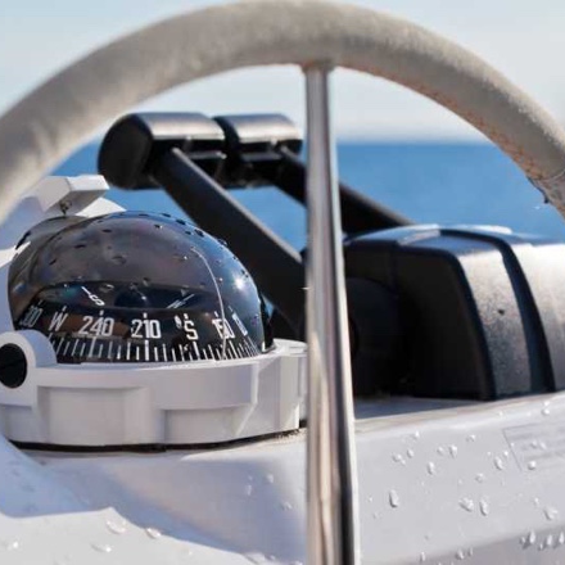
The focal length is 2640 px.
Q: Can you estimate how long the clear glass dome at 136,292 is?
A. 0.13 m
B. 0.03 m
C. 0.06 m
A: A
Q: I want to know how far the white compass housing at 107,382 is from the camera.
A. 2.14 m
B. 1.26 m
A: B
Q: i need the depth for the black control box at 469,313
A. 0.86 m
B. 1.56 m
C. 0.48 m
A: B
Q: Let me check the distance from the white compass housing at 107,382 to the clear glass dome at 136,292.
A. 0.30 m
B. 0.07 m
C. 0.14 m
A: B
